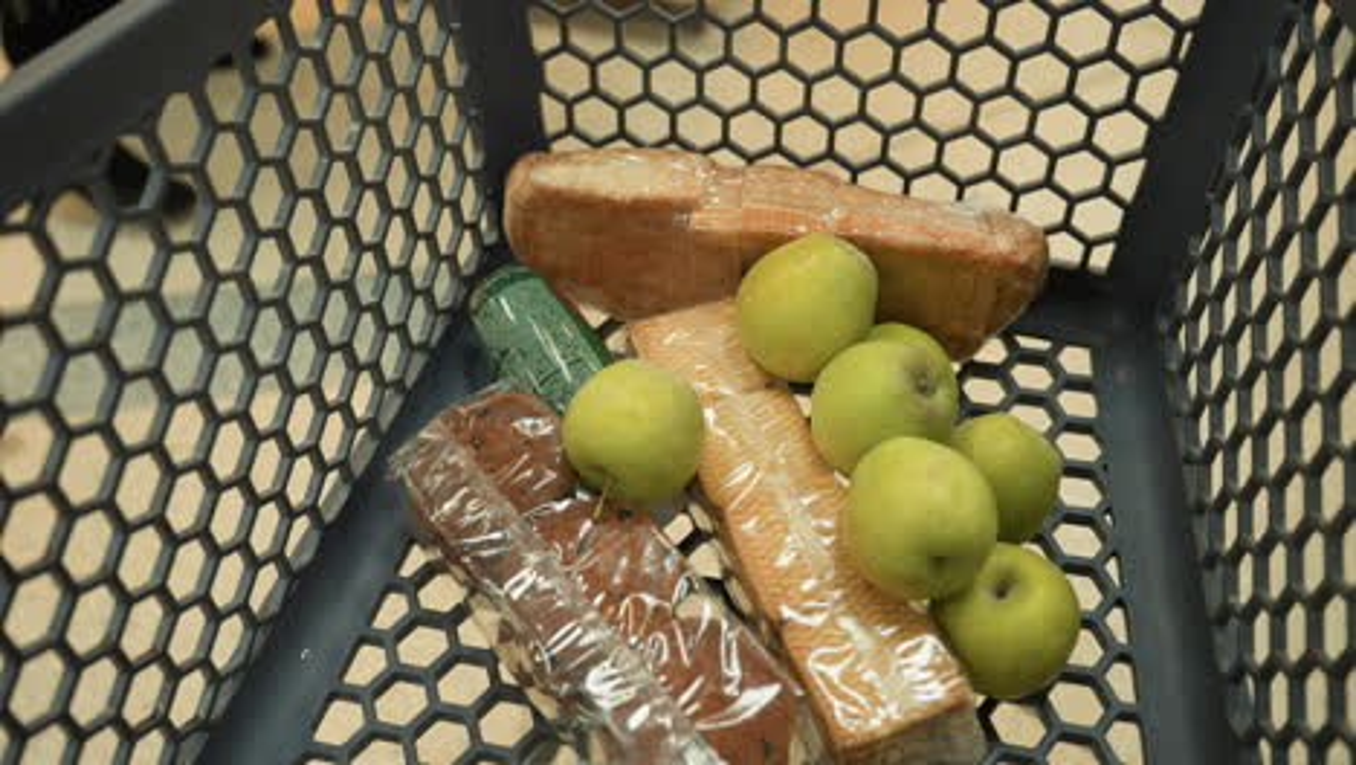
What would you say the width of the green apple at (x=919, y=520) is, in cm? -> 7.2 centimeters.
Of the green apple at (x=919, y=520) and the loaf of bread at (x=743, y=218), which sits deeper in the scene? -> The loaf of bread.
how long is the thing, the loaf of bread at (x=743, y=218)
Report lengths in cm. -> 28.2 centimeters.
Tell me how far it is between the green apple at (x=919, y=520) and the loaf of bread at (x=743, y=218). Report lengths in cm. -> 21.7 centimeters.
